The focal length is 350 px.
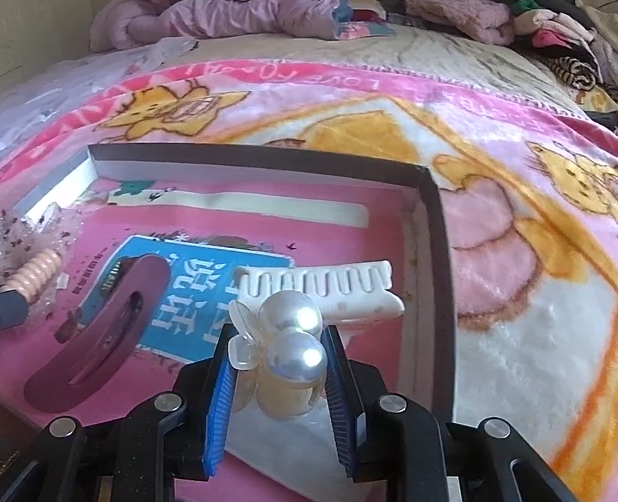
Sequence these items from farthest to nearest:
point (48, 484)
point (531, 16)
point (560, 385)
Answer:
point (531, 16), point (560, 385), point (48, 484)

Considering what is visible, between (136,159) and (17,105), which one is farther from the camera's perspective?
(17,105)

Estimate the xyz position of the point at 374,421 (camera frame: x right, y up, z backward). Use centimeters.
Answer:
(1.6, -3.9, -7.3)

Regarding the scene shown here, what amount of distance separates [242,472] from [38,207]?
0.840ft

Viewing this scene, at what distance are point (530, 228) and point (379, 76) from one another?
406mm

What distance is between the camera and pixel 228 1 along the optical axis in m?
1.012

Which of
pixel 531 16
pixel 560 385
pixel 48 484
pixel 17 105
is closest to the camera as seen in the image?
pixel 48 484

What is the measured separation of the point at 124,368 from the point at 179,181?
0.173 meters

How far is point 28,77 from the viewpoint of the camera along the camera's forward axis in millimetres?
1581

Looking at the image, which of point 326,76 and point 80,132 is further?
point 326,76

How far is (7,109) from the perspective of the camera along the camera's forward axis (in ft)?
2.104

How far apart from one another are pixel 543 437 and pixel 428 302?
0.314ft

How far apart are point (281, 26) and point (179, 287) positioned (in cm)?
113.6

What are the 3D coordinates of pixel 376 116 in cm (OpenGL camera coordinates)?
(8.3, 16.2, -39.9)

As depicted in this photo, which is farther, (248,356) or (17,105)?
(17,105)

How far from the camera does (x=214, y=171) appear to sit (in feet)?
0.883

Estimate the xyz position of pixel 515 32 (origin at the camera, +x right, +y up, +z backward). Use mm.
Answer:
(926, 938, -1120)

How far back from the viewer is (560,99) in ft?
1.991

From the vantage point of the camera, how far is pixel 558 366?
152 millimetres

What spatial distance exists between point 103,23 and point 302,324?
1694mm

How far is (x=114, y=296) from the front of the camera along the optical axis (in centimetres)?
15.2

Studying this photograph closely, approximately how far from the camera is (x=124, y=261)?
0.171m

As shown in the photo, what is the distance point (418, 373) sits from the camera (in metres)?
0.152
